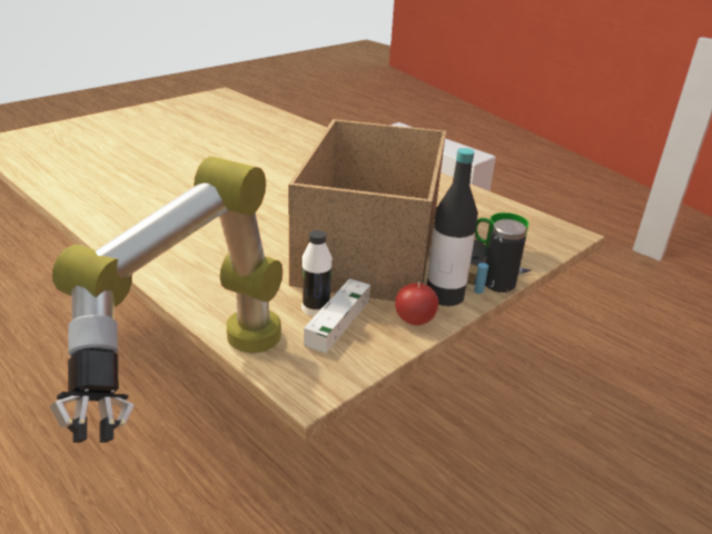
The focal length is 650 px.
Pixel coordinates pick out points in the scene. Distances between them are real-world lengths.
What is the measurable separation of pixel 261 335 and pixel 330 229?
0.24 m

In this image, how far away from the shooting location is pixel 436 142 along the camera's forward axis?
146.7 cm

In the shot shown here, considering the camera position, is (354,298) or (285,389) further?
(354,298)

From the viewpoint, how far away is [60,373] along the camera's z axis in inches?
89.68

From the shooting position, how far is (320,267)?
114.5 centimetres

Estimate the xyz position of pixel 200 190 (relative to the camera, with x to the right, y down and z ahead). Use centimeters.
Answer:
(-22.0, -10.8, 90.8)

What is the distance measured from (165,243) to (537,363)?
188.2 centimetres

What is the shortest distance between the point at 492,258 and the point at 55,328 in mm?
1910

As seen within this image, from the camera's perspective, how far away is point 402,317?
1171 mm

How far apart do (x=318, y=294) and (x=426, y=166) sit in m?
0.49

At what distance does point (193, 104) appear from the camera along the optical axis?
2.25 m

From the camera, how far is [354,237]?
1.20m

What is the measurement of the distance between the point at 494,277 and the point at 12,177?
125.3cm

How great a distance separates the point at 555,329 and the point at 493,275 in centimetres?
150.1

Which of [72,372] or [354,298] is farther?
[354,298]

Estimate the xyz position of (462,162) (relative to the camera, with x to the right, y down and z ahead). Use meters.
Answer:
(0.184, -0.180, 1.125)

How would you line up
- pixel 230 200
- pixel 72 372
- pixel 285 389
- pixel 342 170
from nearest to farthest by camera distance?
1. pixel 72 372
2. pixel 230 200
3. pixel 285 389
4. pixel 342 170

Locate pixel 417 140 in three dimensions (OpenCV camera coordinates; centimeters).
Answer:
(14.0, -28.7, 147.2)

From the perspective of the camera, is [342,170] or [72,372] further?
[342,170]

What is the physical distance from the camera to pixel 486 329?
263.7cm

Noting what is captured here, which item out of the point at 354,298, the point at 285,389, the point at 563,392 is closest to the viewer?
the point at 285,389

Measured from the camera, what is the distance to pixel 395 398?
2260mm

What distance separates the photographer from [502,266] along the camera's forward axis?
1264mm
